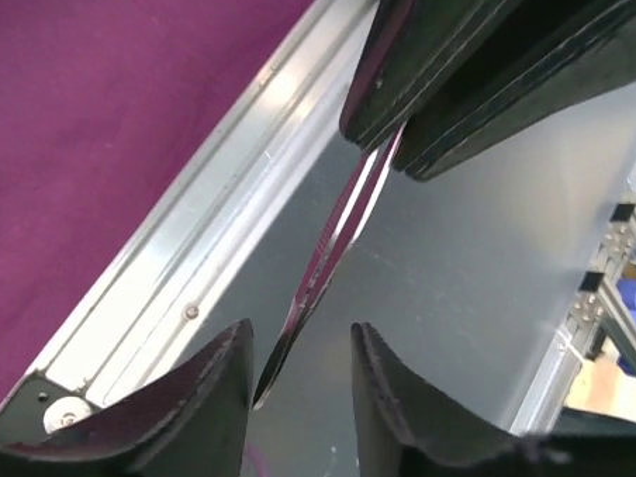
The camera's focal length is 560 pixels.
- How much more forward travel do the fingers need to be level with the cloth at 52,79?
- Roughly 8.6 inches.
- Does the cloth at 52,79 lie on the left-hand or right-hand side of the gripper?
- Left, judging by the image.
